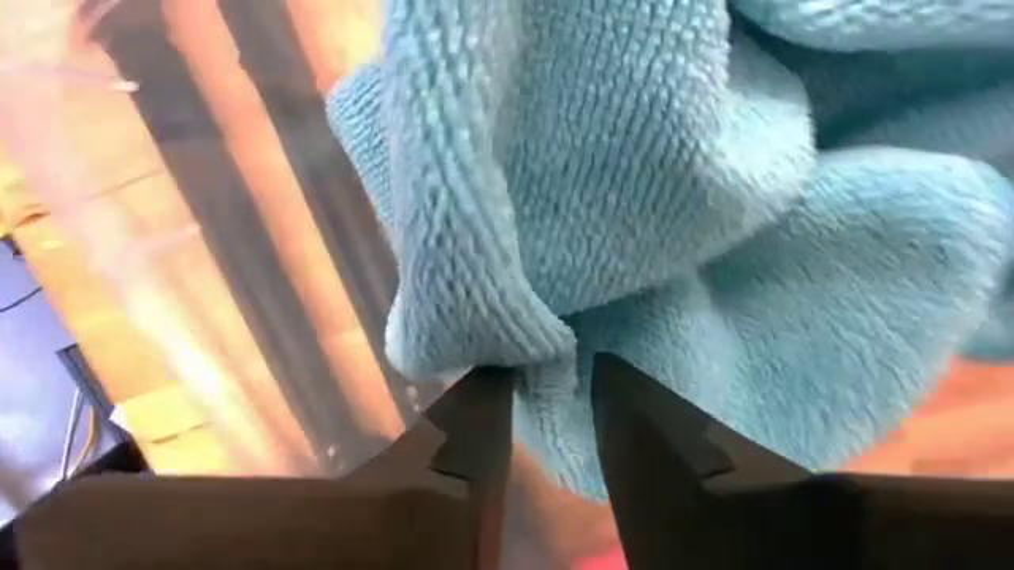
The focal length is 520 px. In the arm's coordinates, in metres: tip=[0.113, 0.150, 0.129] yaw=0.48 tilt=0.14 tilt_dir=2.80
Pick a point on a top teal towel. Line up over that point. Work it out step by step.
Top teal towel: at (474, 323)
Going straight down, the gripper lands at: (557, 378)
Offset right in the picture ≈ -0.015 m
Offset up in the picture ≈ 0.017 m
Picture right, in the arm's axes = (cos(yaw), sin(yaw)) = (cos(0.48), sin(0.48)) = (0.887, 0.462)
Picture up, in the arm's axes = (-sin(yaw), cos(yaw)) = (-0.462, 0.887)
Move = offset right × picture right + offset up × picture up = -0.015 × (0.887, 0.462) + 0.017 × (-0.462, 0.887) = (-0.021, 0.008) m
Target = tip + move = (0.113, 0.150) + (-0.021, 0.008) = (0.092, 0.158) m
Distance to move = √((-0.021)² + 0.008²) = 0.022 m
Lined up before the move (within 0.02 m)? 0.022 ≥ 0.02, so no
